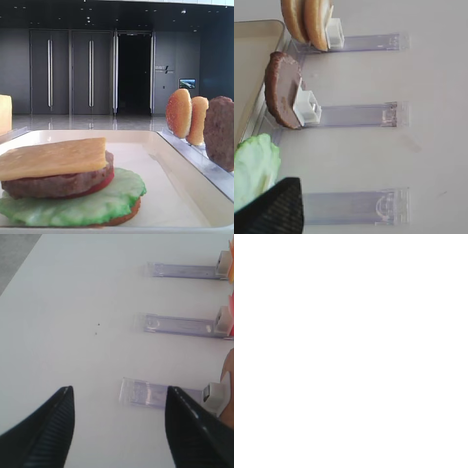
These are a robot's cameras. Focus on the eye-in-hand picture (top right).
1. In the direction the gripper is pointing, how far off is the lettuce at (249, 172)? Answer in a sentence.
The fingertips would draw level with the lettuce at (249, 172) after a forward move of 5.2 in.
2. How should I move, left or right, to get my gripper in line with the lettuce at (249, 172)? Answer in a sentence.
The side of the gripper that the lettuce at (249, 172) is on is the left.
